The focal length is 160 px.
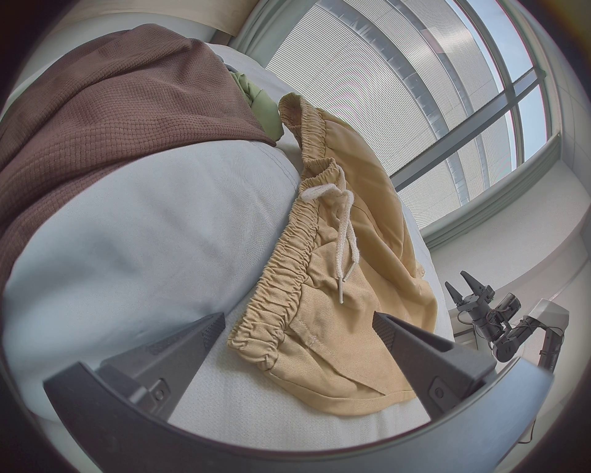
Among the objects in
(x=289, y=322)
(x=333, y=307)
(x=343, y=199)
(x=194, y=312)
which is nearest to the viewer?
(x=194, y=312)

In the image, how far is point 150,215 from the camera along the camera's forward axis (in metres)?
0.05

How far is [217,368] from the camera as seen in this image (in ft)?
0.21

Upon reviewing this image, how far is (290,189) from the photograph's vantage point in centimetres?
13.7

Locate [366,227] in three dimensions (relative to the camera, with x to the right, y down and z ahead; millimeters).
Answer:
(85, -11, 180)

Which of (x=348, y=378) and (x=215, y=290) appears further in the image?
(x=348, y=378)

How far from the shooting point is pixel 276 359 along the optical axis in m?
0.08

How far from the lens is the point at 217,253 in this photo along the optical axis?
7.5cm

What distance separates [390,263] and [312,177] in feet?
0.48

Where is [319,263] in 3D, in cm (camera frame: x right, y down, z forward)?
(1.8, 2.1, 12.4)

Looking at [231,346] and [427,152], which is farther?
[427,152]

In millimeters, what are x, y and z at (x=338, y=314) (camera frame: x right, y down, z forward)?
(35, 64, 120)

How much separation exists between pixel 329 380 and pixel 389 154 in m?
1.51

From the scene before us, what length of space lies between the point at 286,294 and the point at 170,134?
0.12 metres

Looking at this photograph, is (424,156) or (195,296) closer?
(195,296)

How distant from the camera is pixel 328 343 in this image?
10.3 cm

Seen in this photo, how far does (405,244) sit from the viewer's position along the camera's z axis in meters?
0.23

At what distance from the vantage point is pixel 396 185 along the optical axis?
1212 mm

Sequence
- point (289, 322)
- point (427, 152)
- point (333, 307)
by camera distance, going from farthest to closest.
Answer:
1. point (427, 152)
2. point (333, 307)
3. point (289, 322)

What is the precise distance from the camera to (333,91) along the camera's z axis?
0.81m

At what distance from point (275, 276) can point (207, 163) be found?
3.05 inches

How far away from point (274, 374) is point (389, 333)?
7.1 cm

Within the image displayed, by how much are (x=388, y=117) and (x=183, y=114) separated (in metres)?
1.37
